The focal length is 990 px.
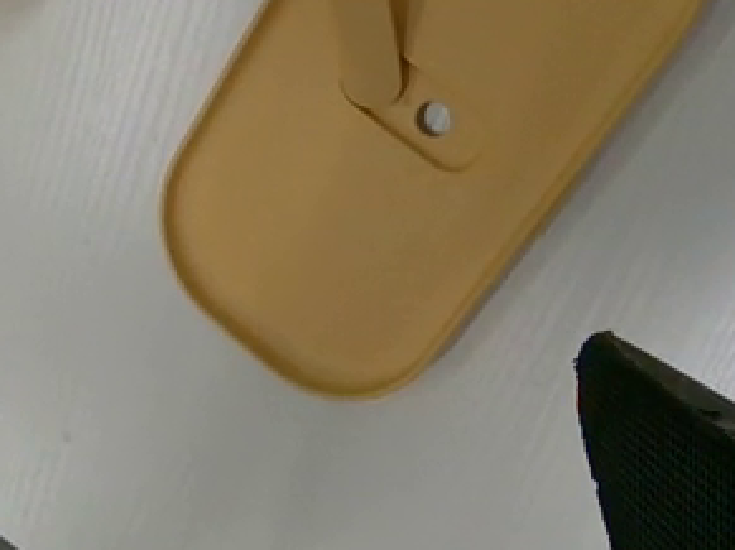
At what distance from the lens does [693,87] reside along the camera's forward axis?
0.260 m

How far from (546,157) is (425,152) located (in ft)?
0.114

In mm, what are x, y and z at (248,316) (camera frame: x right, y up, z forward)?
(-38, -13, 316)

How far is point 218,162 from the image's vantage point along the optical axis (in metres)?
0.306

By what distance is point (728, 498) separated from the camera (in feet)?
0.339

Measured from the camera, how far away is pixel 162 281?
0.331 meters

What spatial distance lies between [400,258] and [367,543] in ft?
0.322

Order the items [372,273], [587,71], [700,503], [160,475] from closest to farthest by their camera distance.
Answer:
1. [700,503]
2. [587,71]
3. [372,273]
4. [160,475]

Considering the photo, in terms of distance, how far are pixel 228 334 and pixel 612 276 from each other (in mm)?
118

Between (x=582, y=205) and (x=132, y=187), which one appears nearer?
(x=582, y=205)

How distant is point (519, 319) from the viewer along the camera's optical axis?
11.45 inches

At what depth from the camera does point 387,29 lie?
27.3 cm

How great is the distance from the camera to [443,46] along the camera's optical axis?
0.274 m

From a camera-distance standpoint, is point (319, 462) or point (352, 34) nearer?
point (352, 34)

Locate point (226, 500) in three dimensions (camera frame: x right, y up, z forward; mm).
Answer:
(-49, -77, 343)

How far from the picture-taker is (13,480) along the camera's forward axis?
1.234ft

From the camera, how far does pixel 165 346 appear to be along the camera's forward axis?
0.337 metres

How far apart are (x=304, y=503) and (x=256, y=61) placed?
0.145m

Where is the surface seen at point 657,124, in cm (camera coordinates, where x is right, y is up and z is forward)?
(7.6, 4.0, 26.5)

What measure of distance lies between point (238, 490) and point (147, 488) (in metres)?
0.037

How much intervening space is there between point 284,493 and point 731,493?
0.245 metres

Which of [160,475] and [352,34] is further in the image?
[160,475]

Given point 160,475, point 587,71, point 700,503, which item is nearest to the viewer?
point 700,503
